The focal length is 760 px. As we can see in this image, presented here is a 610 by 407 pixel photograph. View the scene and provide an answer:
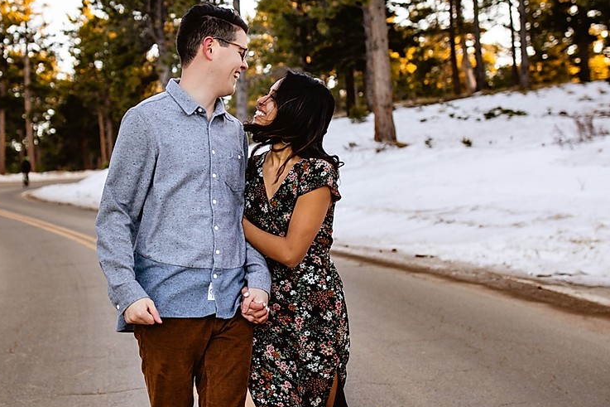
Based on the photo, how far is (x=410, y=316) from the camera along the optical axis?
7872mm

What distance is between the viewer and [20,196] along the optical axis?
29321 mm

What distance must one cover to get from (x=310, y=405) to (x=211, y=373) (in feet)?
1.48

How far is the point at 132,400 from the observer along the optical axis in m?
5.38

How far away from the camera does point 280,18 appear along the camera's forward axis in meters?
33.3

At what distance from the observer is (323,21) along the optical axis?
29909 mm

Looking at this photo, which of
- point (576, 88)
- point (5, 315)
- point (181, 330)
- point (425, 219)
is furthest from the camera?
point (576, 88)

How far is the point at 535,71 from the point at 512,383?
58.8 meters

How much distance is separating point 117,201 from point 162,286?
344 mm

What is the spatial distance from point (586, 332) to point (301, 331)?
15.8 feet

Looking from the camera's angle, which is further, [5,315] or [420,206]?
[420,206]

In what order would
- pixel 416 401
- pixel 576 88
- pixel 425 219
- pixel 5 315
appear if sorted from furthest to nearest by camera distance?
pixel 576 88 > pixel 425 219 > pixel 5 315 > pixel 416 401

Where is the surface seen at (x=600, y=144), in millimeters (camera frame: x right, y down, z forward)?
(6128, -1273, 17107)

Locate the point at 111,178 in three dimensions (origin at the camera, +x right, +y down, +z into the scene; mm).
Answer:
(-709, -89, 2717)

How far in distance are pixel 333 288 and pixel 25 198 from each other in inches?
1084

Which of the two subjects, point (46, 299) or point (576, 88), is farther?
point (576, 88)

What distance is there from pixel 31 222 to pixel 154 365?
55.2ft

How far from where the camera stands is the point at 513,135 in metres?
23.9

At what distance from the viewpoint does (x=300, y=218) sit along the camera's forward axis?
2.82m

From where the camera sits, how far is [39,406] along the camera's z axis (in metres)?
5.23

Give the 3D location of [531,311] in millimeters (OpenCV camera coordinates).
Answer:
(2191, 1046, 8000)

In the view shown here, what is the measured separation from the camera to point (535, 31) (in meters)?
52.3

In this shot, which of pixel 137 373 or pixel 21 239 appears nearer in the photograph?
pixel 137 373
